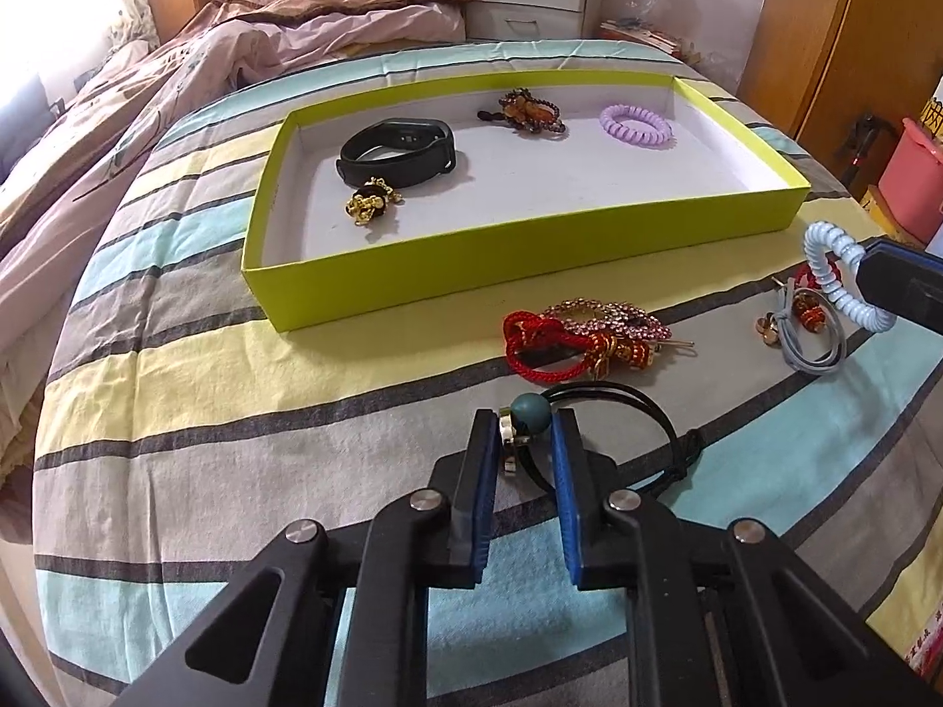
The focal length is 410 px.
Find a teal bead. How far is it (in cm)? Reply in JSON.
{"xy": [530, 412], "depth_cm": 11.7}
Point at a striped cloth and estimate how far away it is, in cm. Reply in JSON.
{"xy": [193, 430], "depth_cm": 11.1}
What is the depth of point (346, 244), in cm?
17.1
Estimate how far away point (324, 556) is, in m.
0.06
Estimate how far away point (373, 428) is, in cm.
12.4
